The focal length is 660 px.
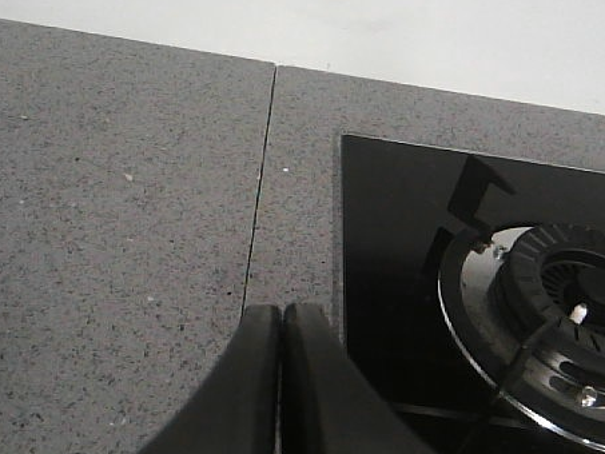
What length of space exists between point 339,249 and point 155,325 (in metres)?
0.133

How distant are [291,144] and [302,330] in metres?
0.414

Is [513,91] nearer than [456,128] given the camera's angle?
No

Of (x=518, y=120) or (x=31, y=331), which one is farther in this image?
(x=518, y=120)

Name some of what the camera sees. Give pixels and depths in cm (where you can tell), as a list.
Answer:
- black glass hob [420, 330]
- ribbed metal burner [586, 303]: 38.5 cm

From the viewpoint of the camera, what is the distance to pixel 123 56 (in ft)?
1.840

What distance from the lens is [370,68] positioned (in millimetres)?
599

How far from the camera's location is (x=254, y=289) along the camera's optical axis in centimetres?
39.8

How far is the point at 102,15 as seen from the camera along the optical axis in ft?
1.871

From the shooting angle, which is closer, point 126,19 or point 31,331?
point 31,331

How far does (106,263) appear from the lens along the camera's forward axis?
392 millimetres

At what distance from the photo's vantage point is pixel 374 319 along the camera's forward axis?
0.390 m

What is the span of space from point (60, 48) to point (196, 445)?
1.804 ft

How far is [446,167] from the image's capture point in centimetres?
51.2

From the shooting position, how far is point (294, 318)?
0.362 ft

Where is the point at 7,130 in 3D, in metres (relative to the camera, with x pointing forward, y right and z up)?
(0.466, -0.212, 0.069)

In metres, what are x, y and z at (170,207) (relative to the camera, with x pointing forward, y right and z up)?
(0.437, -0.088, 0.012)

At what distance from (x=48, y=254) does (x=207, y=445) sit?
346 millimetres
